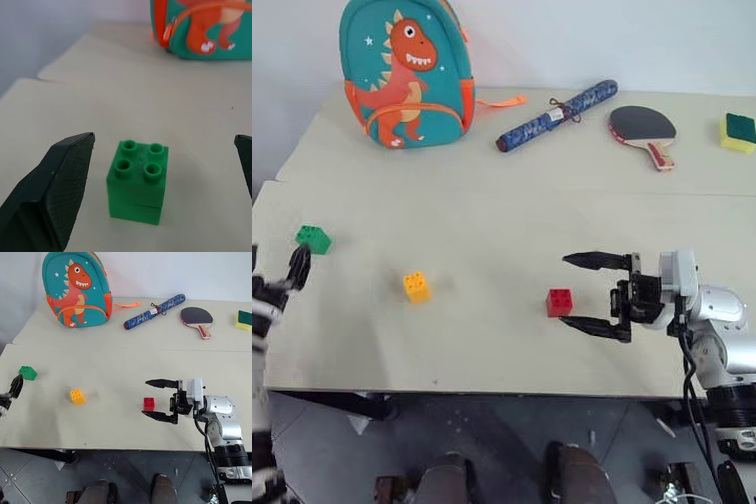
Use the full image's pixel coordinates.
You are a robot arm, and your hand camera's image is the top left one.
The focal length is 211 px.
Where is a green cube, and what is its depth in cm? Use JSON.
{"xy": [138, 182], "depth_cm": 10.9}
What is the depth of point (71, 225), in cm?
7.2
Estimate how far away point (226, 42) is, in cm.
32.3
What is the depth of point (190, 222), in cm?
11.7
